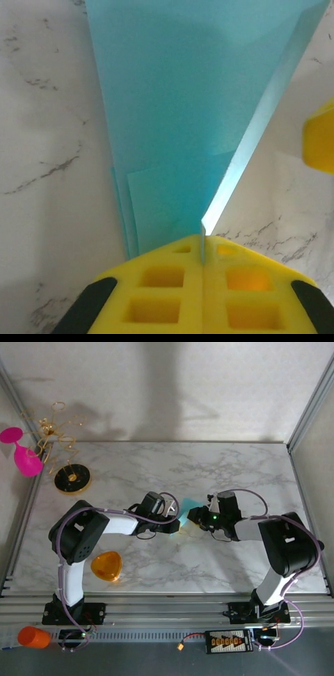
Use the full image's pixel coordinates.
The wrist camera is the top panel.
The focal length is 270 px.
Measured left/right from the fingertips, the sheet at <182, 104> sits 8 mm left.
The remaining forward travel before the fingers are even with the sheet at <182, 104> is 27 mm.
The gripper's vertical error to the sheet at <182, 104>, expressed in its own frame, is 44 mm up.
